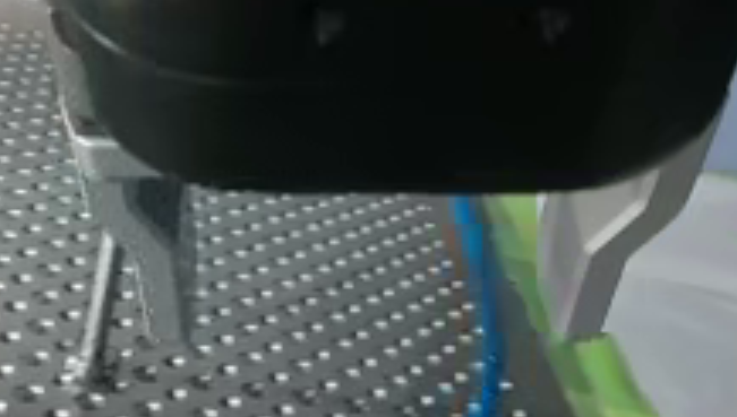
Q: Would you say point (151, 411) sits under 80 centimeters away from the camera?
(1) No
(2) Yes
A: (2) Yes
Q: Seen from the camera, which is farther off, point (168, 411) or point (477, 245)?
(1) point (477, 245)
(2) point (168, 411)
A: (1) point (477, 245)
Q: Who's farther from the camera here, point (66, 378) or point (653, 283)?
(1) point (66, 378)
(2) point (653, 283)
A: (2) point (653, 283)
